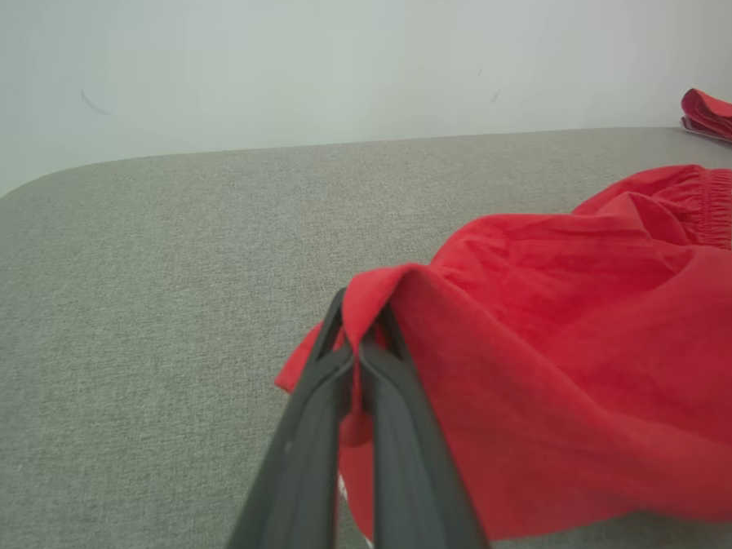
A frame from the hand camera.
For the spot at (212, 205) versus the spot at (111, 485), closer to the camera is the spot at (111, 485).
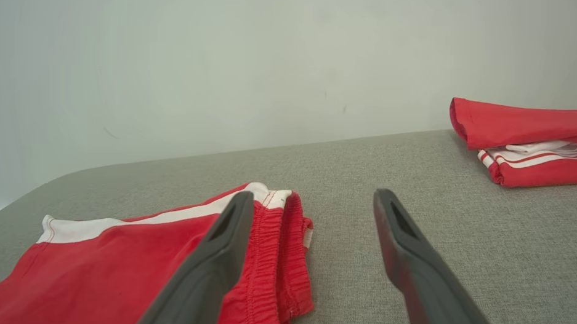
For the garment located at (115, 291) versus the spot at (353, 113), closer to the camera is the garment located at (115, 291).
